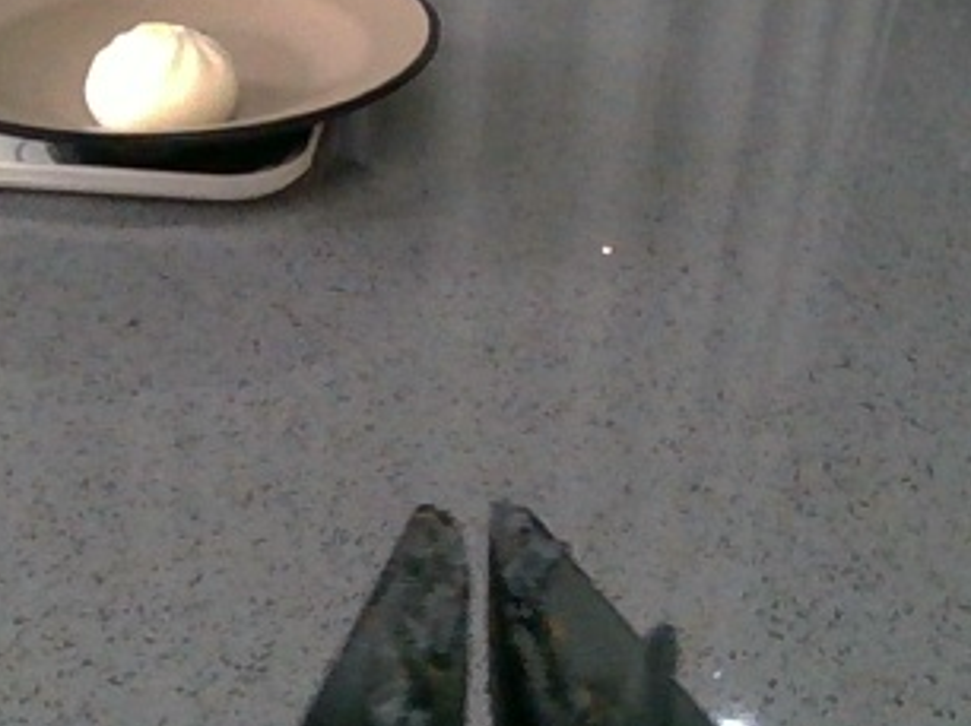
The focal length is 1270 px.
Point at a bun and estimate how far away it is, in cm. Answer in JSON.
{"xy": [163, 71], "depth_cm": 46.6}
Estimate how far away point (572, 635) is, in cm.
7.8
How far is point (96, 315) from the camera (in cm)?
42.5
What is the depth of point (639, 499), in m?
0.347
